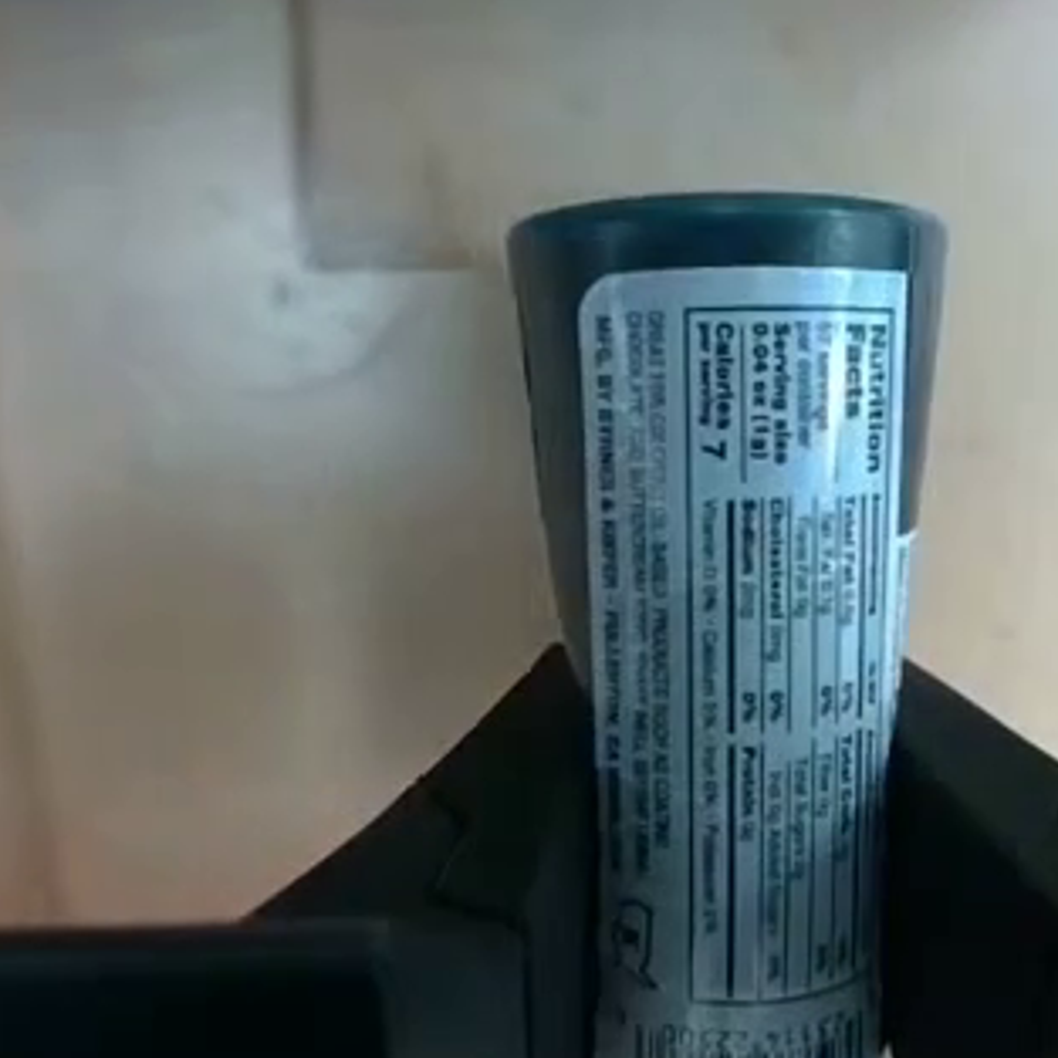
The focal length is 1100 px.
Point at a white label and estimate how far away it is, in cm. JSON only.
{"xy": [748, 356], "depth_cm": 7.3}
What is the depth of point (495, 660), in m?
0.12
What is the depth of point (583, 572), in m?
0.08
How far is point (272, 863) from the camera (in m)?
0.12
